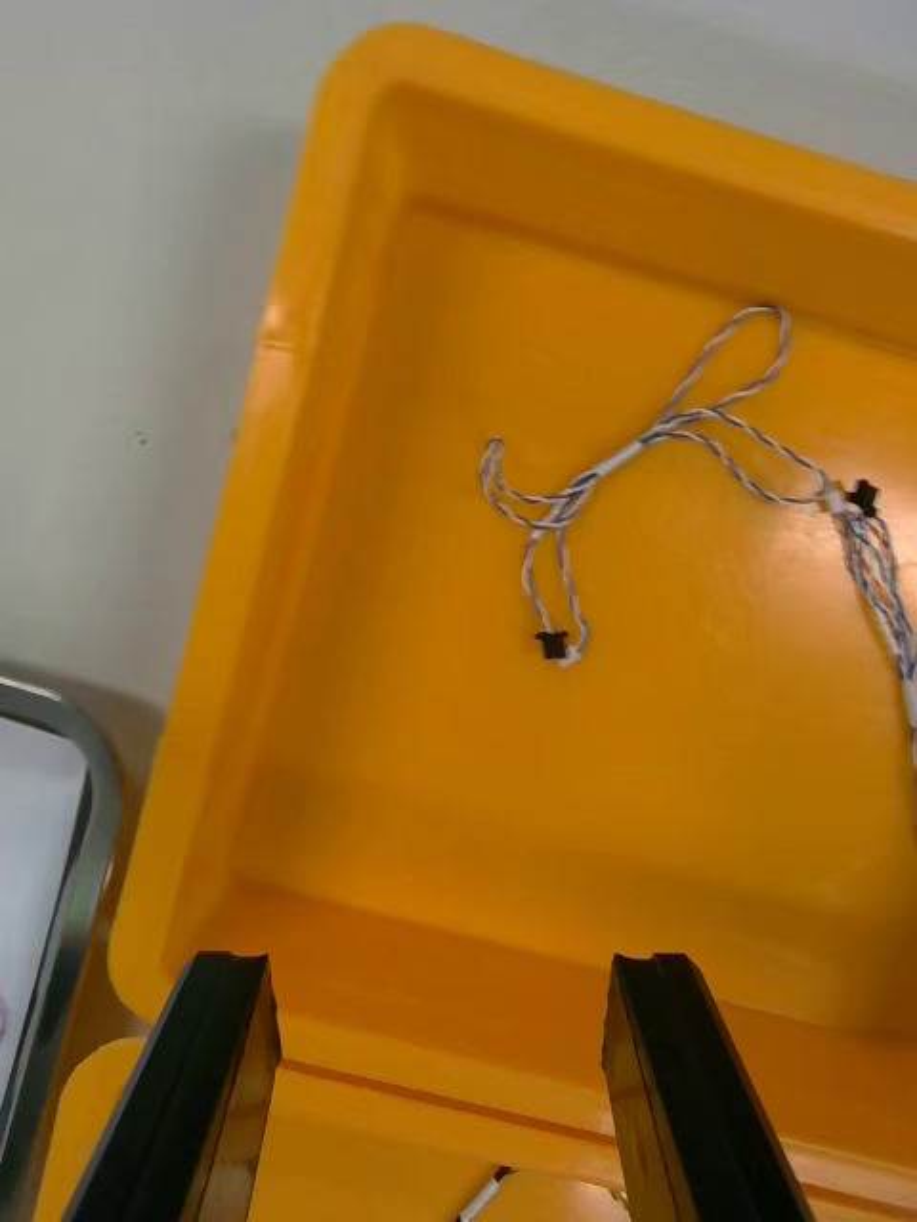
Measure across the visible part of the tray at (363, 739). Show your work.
Real size ≈ 30.3 cm
Edges: (500, 1107), (737, 133)
Apparent size = √((737 − 500)² + (1107 − 133)²) = 1002 px
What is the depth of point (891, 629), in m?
0.289
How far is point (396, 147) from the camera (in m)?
0.234
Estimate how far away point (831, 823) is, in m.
0.300
